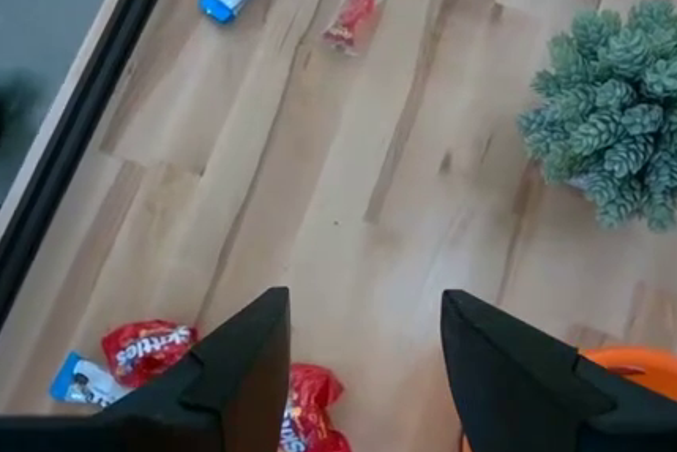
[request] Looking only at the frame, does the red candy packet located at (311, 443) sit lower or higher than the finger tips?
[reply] lower
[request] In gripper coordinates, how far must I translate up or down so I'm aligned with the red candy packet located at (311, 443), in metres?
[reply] down 0.209
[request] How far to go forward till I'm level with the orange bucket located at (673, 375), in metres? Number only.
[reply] 0.124
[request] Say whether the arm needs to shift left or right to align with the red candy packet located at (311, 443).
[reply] left
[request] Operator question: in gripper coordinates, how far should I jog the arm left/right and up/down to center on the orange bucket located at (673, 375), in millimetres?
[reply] right 172, down 110
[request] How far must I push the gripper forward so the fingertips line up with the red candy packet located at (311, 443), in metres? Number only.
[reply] 0.183
